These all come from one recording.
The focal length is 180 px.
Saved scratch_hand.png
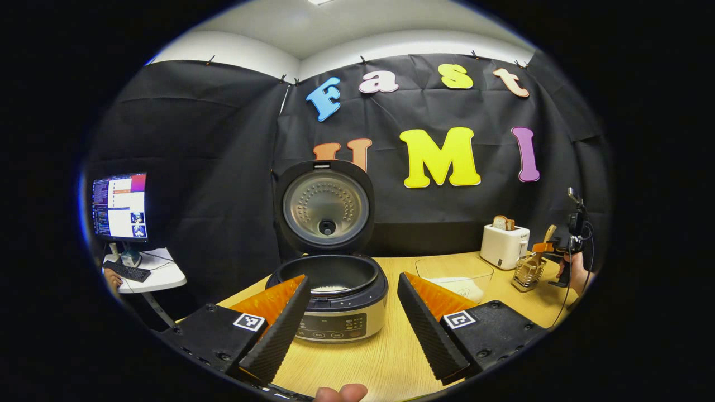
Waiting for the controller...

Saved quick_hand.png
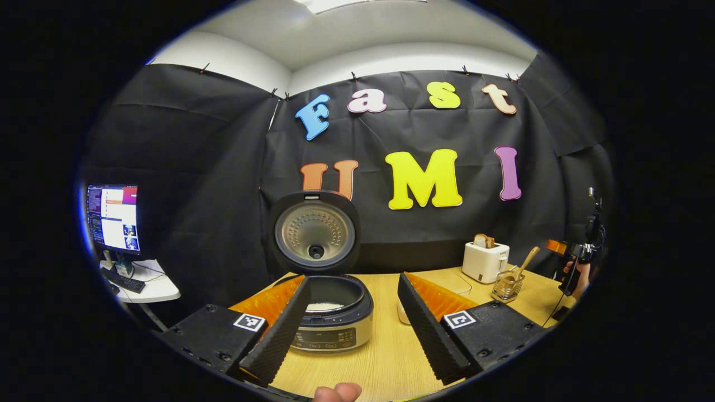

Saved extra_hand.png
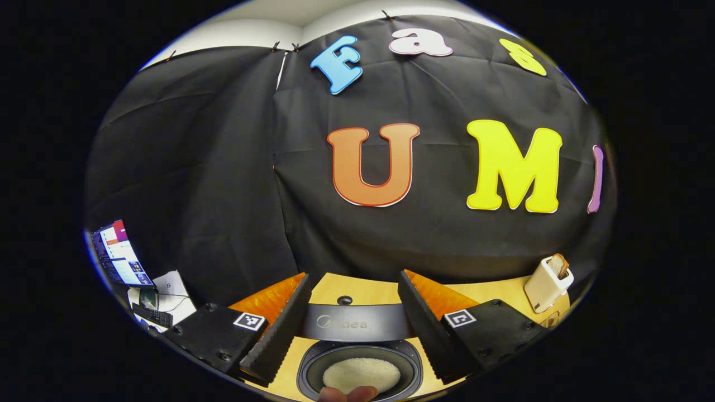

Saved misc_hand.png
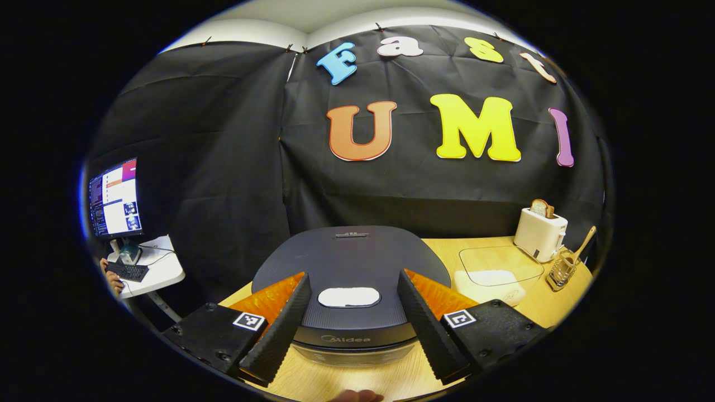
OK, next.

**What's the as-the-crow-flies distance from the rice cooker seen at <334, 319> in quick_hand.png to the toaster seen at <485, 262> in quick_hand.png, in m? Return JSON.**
{"value_m": 0.547}

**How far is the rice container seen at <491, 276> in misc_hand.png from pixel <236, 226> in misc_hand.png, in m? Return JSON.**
{"value_m": 1.006}

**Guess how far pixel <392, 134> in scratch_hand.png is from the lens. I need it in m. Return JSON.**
{"value_m": 0.723}

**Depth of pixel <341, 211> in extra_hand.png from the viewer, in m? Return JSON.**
{"value_m": 0.590}

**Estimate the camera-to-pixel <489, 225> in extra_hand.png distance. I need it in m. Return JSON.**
{"value_m": 0.399}

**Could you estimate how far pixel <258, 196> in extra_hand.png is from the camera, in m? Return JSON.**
{"value_m": 0.681}

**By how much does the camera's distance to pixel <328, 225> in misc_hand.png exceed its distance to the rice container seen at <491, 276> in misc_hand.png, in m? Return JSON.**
{"value_m": 0.460}

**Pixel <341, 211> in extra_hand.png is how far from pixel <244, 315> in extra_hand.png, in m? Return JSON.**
{"value_m": 0.529}

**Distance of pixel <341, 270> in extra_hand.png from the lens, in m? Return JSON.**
{"value_m": 0.686}

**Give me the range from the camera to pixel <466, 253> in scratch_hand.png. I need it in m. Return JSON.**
{"value_m": 0.646}

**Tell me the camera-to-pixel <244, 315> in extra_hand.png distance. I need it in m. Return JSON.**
{"value_m": 0.062}

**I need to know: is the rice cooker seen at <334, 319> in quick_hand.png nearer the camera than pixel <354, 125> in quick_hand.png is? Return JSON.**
{"value": true}

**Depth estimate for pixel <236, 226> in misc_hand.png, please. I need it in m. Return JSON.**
{"value_m": 0.699}

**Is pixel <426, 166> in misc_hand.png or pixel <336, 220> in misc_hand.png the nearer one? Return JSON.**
{"value": "pixel <426, 166> in misc_hand.png"}

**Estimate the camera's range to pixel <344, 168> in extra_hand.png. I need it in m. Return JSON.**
{"value_m": 0.559}

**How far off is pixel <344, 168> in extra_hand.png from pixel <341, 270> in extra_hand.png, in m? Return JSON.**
{"value_m": 0.463}

